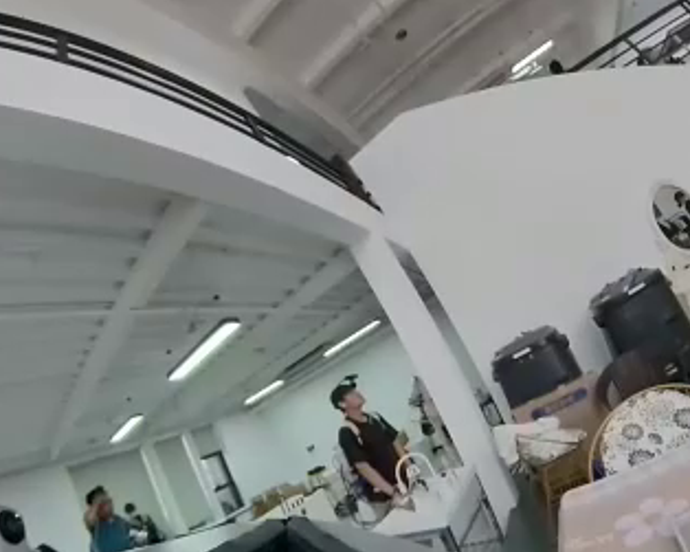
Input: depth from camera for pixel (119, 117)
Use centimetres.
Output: 107.0 centimetres
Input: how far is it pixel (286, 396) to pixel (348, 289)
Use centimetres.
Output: 281.5 centimetres
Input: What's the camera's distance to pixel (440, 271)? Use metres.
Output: 3.226 metres
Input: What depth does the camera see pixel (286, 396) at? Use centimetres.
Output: 579.2 centimetres
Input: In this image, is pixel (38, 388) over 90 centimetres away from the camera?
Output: yep
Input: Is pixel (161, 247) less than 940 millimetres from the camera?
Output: nope
